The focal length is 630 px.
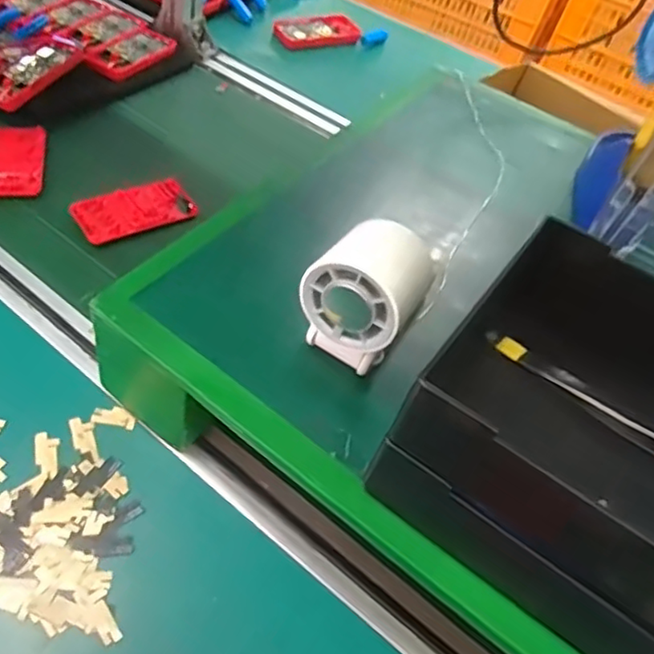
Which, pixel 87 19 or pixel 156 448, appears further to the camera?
pixel 87 19

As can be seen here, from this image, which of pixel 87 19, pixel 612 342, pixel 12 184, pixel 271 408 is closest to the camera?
pixel 271 408

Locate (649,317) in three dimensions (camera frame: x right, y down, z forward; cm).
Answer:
(20.9, -0.7, 45.9)

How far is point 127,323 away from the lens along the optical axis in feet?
1.325

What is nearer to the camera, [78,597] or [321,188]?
[78,597]

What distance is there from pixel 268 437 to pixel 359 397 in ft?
0.218

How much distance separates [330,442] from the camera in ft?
1.274

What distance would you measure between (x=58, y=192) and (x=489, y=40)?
4.656 ft

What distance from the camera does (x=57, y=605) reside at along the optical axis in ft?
1.281

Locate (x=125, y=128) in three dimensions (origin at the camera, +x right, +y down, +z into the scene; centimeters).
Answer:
(-24.5, -24.0, 72.8)

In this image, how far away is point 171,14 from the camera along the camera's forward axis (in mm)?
802

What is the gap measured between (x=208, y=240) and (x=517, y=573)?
30.0 centimetres

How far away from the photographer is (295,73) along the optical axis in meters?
0.910

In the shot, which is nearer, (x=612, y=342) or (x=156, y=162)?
(x=612, y=342)

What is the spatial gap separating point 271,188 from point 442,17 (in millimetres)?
1427

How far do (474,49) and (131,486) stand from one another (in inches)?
63.47

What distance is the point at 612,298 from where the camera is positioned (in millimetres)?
464

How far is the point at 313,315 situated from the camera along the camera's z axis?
382 mm

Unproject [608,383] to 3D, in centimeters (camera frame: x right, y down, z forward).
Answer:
(18.8, 3.9, 47.0)

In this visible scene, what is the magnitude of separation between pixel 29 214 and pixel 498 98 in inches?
20.00

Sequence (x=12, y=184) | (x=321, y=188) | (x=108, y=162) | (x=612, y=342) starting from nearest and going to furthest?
(x=612, y=342) → (x=321, y=188) → (x=12, y=184) → (x=108, y=162)

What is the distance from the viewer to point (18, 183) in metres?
0.605

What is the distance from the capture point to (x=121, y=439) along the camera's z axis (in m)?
0.471
